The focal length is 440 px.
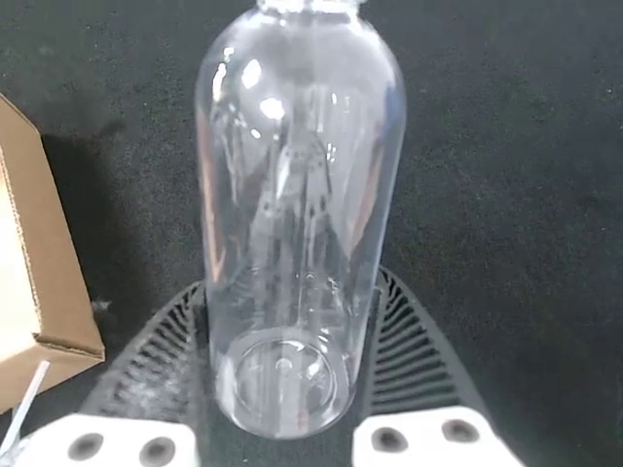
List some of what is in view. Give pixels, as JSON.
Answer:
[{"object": "bottle", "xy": [293, 165]}]

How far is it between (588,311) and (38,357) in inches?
9.54

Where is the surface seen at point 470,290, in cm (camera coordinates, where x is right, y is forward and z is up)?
(8.1, 21.7, -3.0)

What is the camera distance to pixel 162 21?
12.19 inches

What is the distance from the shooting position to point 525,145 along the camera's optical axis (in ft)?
0.800

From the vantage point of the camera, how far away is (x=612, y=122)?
0.241 m

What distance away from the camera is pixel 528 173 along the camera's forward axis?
238 mm

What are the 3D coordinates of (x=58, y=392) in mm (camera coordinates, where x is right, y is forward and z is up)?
(-120, 216, -80)

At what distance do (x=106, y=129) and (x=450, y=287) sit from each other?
8.87 inches

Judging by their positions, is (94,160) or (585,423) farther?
(94,160)

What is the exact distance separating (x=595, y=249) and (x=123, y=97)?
0.941 feet

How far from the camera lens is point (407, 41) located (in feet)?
0.923

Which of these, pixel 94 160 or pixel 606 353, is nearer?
pixel 606 353

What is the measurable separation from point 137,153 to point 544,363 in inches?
9.70

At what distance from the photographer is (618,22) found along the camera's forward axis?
265mm

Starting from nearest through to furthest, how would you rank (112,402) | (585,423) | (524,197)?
(112,402) < (585,423) < (524,197)

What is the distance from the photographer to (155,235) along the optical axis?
246 millimetres

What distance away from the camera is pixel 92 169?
0.879ft
